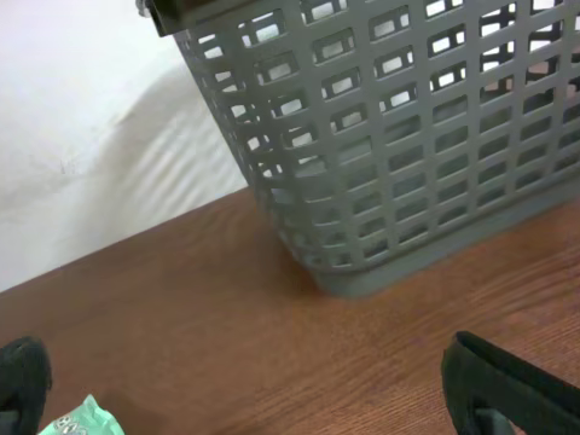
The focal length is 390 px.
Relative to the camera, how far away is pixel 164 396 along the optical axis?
1.041 ft

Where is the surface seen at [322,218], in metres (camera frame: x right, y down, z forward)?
(0.023, 0.000, 0.289)

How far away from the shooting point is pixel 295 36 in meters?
0.21

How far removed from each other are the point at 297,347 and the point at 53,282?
0.42 m

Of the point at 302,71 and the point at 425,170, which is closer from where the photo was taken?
the point at 302,71

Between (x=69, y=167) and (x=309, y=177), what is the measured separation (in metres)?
0.43

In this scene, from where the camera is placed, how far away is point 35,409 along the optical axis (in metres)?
0.08

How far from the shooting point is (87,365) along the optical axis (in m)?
0.38

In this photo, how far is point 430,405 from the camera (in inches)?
10.05

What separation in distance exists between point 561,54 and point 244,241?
349 mm

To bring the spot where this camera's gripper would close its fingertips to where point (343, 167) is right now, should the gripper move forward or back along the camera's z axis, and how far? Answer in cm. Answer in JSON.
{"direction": "forward", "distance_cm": 17.0}

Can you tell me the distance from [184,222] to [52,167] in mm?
202

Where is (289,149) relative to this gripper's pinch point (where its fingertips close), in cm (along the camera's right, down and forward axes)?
(0.9, -7.8, 16.0)

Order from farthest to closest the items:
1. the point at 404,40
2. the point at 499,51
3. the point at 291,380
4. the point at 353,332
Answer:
the point at 353,332 → the point at 291,380 → the point at 499,51 → the point at 404,40

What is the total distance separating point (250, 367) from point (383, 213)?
0.16m

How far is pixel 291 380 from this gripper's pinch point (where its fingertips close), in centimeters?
22.4

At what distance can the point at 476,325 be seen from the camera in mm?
296

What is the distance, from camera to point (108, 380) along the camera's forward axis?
0.35 meters

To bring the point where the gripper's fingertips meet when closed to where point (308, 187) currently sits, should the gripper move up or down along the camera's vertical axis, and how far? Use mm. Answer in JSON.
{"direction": "up", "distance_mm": 54}

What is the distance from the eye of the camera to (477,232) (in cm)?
36.0

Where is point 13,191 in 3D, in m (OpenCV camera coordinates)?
(-0.394, -0.037, 0.525)

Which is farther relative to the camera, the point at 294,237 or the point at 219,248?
the point at 219,248

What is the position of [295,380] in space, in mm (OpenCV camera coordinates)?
(4, 123, 298)

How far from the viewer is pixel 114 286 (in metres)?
0.49

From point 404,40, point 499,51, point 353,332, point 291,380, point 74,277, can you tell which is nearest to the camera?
point 404,40

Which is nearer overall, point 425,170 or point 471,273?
point 425,170

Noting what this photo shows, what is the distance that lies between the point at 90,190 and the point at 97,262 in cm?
10.9
